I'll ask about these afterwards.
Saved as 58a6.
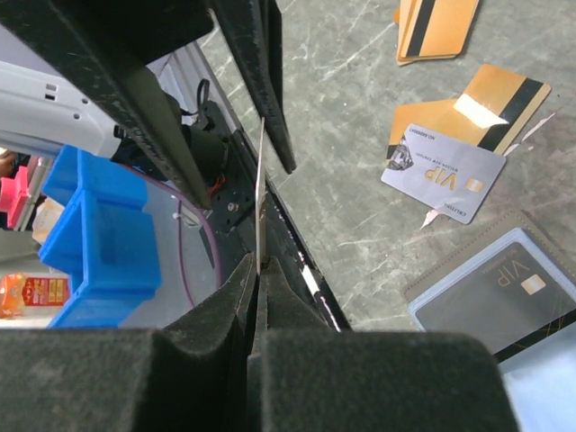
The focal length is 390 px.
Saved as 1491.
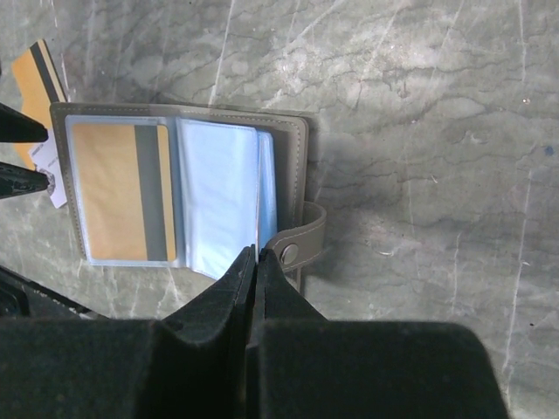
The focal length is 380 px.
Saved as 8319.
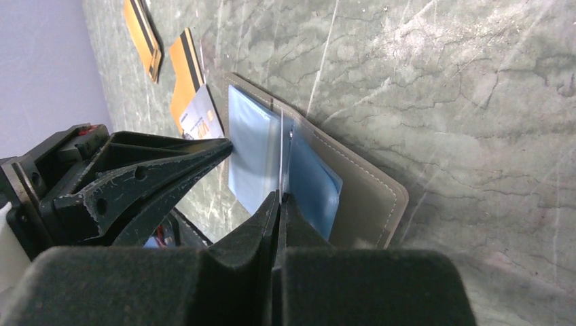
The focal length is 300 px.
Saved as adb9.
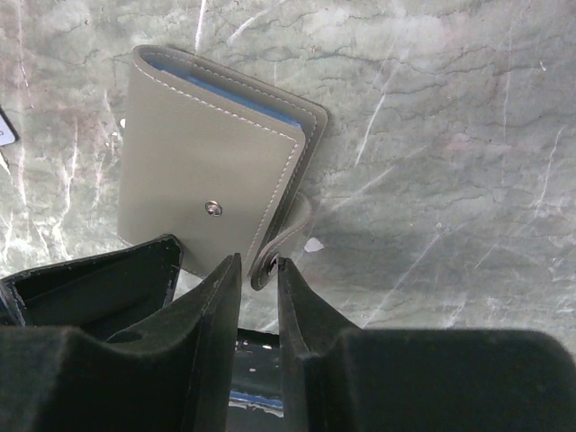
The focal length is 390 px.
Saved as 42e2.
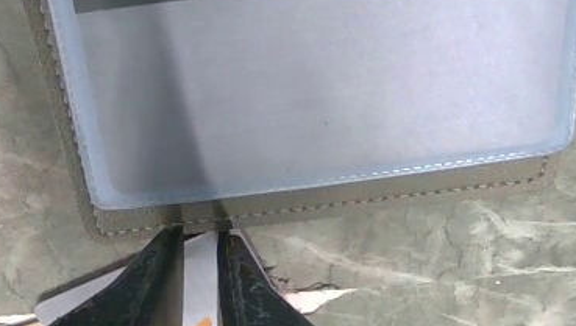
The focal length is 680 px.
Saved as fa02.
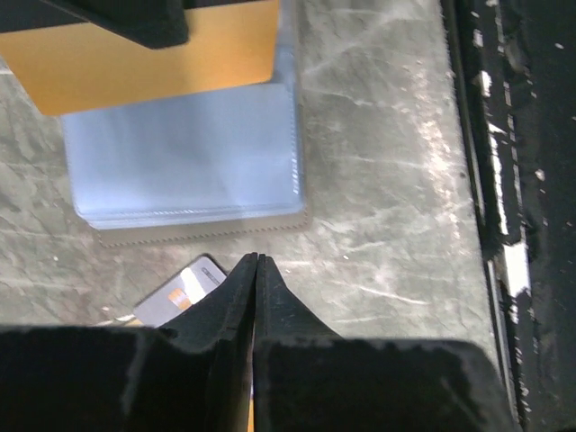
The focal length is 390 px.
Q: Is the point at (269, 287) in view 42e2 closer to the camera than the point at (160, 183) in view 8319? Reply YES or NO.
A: YES
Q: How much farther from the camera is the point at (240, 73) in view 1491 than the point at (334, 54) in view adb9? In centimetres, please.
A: 4.5 centimeters
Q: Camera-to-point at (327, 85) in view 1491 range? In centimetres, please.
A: 16.9 centimeters
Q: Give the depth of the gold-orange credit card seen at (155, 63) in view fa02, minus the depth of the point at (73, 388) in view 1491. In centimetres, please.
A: 9.8 centimeters
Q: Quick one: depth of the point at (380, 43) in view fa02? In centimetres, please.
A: 16.1 centimeters
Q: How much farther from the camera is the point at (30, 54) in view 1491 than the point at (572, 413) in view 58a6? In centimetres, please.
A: 6.1 centimeters
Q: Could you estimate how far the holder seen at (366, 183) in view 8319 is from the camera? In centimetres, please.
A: 14.7 centimeters
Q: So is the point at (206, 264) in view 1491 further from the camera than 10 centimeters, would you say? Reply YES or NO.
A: YES
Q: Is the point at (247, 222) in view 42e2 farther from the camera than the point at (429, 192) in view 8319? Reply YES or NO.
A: YES
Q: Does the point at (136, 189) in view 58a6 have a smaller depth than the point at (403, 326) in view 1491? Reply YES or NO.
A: NO
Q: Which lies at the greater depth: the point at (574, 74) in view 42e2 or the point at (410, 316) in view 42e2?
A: The point at (410, 316) in view 42e2
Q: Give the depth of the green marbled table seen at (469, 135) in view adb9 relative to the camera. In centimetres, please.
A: 15.3 centimeters
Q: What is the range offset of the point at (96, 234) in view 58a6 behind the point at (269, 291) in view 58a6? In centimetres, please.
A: 42.6 centimeters
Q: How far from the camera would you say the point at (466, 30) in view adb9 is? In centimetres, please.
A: 13.3 centimeters
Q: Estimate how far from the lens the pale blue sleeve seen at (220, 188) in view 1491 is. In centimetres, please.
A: 20.3 centimeters
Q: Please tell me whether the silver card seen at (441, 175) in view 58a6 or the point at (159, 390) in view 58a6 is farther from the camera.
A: The silver card seen at (441, 175) in view 58a6
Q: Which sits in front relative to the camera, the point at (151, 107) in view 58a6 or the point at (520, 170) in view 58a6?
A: The point at (151, 107) in view 58a6
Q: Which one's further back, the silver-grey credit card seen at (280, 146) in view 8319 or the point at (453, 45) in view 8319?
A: The silver-grey credit card seen at (280, 146) in view 8319
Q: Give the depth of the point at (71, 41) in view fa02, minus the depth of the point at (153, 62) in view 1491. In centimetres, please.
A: -10.6 centimeters
